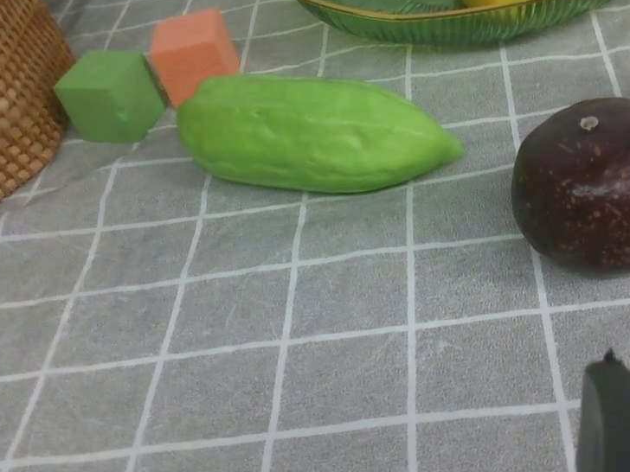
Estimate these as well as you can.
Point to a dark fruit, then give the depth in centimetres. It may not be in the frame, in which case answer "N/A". (607,184), 24.5 centimeters
